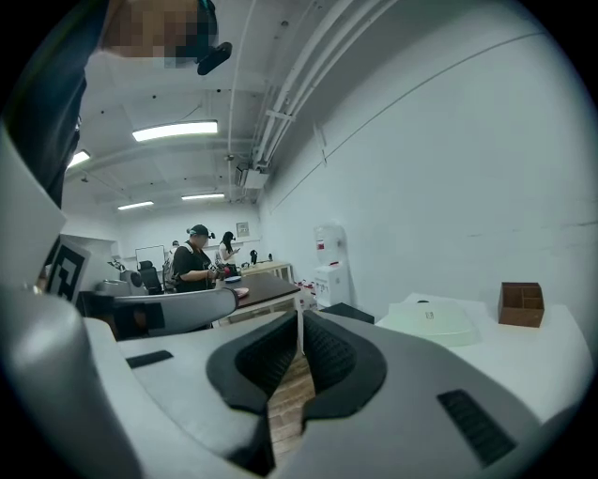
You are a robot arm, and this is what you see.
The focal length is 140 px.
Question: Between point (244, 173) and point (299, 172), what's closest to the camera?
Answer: point (299, 172)

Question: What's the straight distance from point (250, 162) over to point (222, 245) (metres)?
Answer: 1.98

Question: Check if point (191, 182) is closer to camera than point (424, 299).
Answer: no

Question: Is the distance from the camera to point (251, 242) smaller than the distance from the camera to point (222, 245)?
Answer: no

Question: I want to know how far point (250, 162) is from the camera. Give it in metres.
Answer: 2.90

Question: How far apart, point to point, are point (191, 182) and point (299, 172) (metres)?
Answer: 3.52

